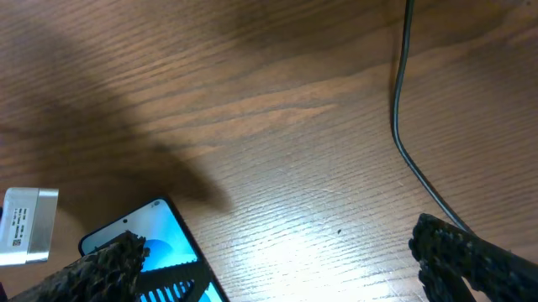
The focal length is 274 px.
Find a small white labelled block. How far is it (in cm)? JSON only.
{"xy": [30, 227], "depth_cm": 15.4}
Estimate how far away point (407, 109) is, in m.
0.223
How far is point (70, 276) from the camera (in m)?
0.066
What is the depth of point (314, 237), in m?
0.241
